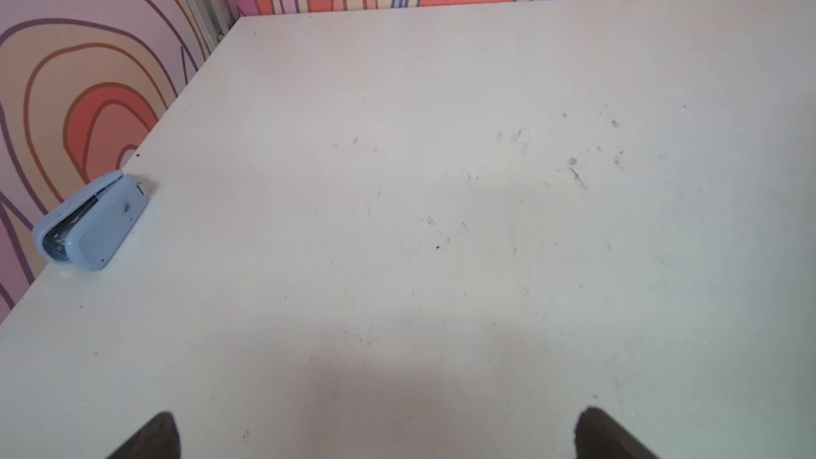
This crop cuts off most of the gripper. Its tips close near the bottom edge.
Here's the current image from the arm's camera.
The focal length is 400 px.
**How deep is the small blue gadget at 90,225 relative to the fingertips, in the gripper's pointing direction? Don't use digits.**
one hundred thirty-one millimetres

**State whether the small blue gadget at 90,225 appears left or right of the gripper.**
left

